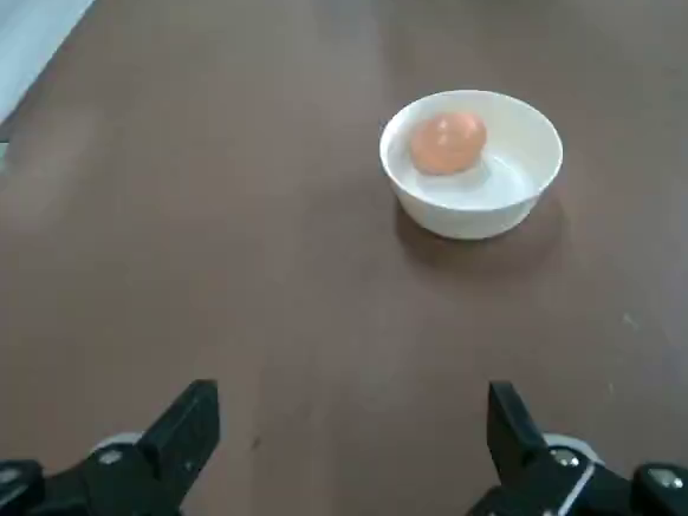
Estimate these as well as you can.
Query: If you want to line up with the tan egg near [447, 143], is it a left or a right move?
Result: right
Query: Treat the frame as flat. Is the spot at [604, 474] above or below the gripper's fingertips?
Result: below
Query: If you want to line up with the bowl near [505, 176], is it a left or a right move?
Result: right
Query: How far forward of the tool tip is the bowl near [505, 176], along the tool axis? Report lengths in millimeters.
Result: 199 millimeters
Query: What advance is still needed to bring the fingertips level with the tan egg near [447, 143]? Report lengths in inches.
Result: 7.6 inches
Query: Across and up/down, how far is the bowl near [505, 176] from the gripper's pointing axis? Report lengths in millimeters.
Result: right 98 millimeters / up 73 millimeters
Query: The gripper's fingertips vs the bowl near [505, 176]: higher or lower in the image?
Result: lower
